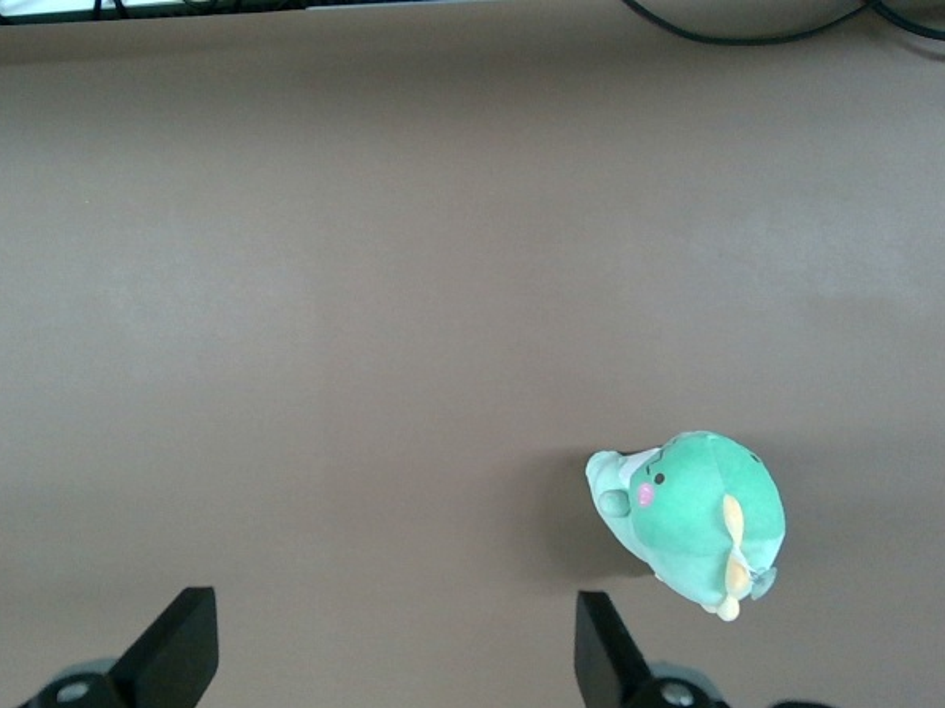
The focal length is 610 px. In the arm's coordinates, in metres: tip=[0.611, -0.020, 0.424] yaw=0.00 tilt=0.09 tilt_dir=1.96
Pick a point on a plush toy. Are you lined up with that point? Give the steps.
Plush toy: at (694, 506)
Where the gripper would land: (441, 429)
Offset right in the picture ≈ 0.176 m
Offset up in the picture ≈ -0.035 m
Picture right, in the arm's axes = (cos(yaw), sin(yaw)) = (cos(0.00), sin(0.00)) = (1.000, 0.000)
Picture up, in the arm's axes = (-sin(yaw), cos(yaw)) = (0.000, 1.000)
Move = offset right × picture right + offset up × picture up = 0.176 × (1.000, 0.000) + (-0.035) × (0.000, 1.000) = (0.176, -0.035) m
Goal = tip + move = (0.611, -0.020) + (0.176, -0.035) = (0.787, -0.055) m
Distance to move = √(0.176² + (-0.035)²) = 0.179 m
Lined up (within 0.02 m)? 0.179 ≥ 0.02, so no
